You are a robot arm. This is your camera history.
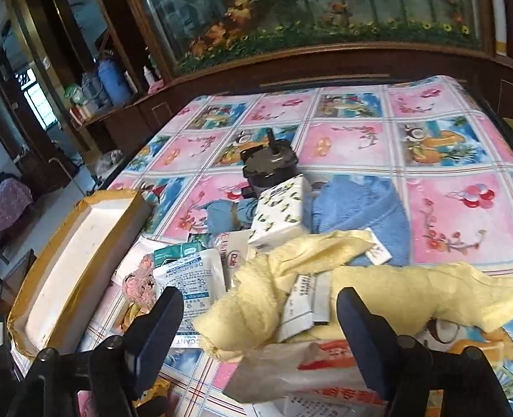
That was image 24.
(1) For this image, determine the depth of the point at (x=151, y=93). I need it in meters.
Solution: 1.399
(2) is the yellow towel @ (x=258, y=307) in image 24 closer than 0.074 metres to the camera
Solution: No.
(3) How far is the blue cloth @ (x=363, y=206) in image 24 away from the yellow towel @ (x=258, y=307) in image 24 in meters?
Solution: 0.122
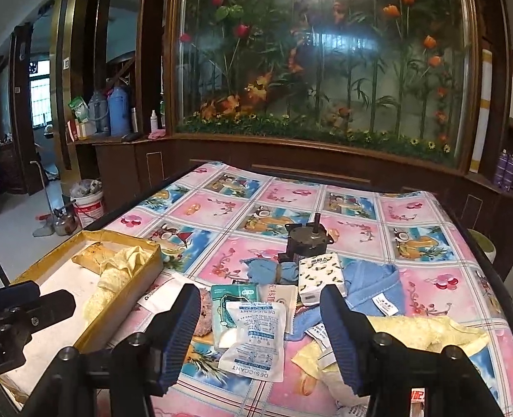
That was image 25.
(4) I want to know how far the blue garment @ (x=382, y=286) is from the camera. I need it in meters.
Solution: 0.285
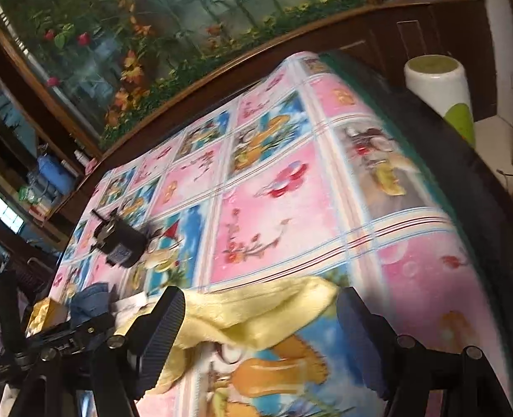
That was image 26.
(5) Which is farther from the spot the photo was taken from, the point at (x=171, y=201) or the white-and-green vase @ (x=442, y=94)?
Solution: white-and-green vase @ (x=442, y=94)
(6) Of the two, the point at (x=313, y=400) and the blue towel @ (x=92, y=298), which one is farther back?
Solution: blue towel @ (x=92, y=298)
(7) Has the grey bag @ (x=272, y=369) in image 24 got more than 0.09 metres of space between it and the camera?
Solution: Yes.
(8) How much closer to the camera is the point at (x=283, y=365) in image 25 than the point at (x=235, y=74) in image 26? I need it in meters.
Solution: 0.884
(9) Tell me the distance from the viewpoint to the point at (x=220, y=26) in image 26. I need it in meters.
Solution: 1.037
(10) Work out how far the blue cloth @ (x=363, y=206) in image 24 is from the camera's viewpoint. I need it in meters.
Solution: 0.208
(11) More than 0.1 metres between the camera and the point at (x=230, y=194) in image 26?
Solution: Yes.
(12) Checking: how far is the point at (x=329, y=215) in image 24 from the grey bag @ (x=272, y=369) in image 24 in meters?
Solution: 0.138
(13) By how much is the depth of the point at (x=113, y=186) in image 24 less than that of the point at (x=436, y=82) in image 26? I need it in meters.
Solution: 0.232
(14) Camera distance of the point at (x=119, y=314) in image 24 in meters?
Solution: 0.257
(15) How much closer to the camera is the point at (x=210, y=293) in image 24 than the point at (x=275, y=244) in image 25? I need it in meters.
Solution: 0.235
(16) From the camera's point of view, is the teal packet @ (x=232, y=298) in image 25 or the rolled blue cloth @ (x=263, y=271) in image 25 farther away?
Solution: rolled blue cloth
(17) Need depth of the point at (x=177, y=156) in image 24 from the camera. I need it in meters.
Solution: 0.499
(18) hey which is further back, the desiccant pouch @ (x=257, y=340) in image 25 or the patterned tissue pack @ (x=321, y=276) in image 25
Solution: patterned tissue pack
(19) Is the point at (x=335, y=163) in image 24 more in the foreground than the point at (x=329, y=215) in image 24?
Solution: No.
